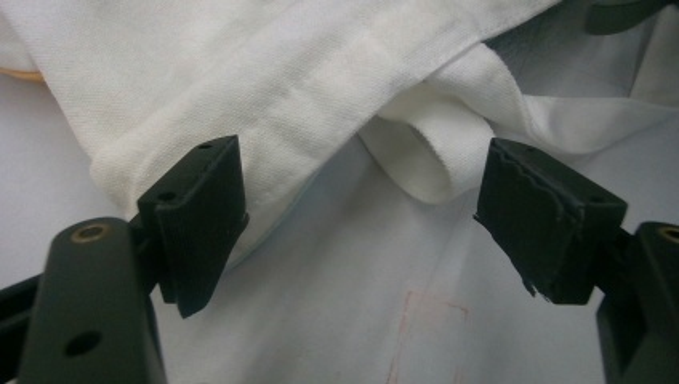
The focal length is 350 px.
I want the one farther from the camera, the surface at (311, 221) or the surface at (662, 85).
the surface at (662, 85)

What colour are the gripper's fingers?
The gripper's fingers are black.

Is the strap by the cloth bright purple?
No, it's white or cream.

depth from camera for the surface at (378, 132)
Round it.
16 cm

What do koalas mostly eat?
Eucalyptus leaves

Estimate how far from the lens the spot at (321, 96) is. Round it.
10 cm

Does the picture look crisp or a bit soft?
It looks a bit soft and grainy.

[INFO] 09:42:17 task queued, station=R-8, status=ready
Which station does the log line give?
The log line gives station R-8.

